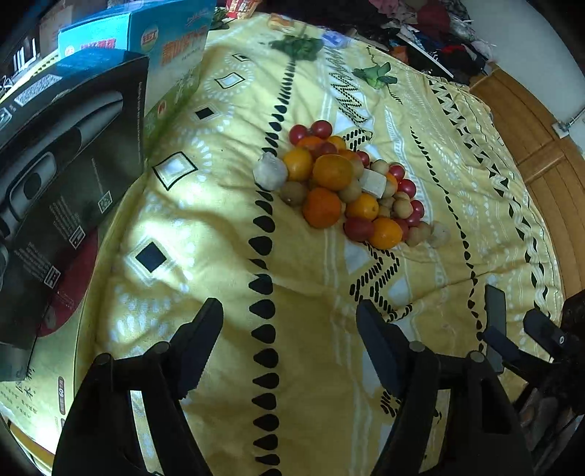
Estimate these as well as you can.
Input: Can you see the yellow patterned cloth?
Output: Yes.
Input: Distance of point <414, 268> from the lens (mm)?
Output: 239 mm.
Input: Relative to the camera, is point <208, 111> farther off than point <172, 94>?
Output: Yes.
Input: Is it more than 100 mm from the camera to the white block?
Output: Yes.
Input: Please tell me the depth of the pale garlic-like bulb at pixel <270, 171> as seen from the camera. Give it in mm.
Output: 205 mm.
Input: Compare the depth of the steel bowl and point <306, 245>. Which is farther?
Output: Not found.
